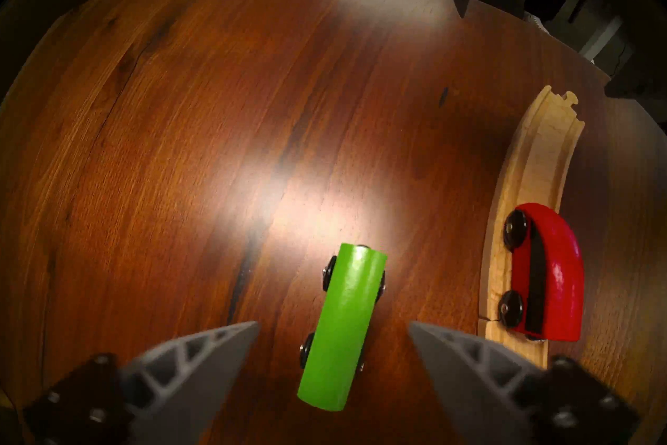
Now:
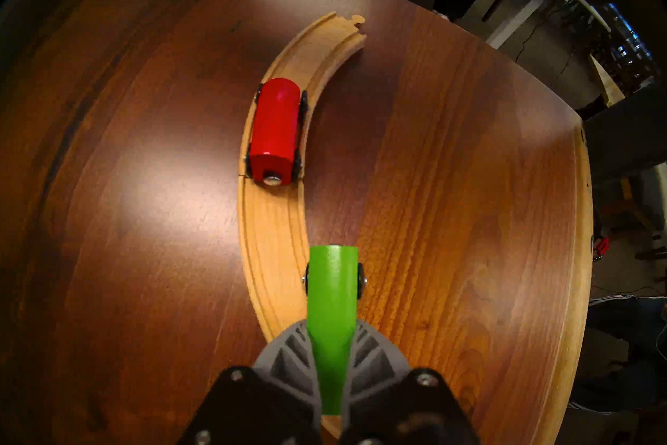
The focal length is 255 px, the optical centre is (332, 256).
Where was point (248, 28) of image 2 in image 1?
[457, 101]
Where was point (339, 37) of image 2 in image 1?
[562, 124]
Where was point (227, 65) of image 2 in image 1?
[446, 157]
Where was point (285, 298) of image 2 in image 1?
hidden
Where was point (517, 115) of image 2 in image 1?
out of view
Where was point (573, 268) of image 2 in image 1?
out of view
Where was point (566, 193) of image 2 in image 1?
out of view
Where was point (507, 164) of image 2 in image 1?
out of view
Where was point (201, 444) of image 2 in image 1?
on the gripper
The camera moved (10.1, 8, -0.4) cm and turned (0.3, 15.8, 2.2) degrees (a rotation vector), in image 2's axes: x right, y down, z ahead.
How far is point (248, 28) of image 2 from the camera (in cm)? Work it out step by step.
Match in image 1: (457, 101)
Lens distortion: too large to triangulate
Estimated depth ≈ 17.5 cm
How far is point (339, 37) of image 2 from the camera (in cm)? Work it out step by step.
Match in image 1: (562, 124)
Lens distortion: too large to triangulate
Estimated depth ≈ 17.7 cm
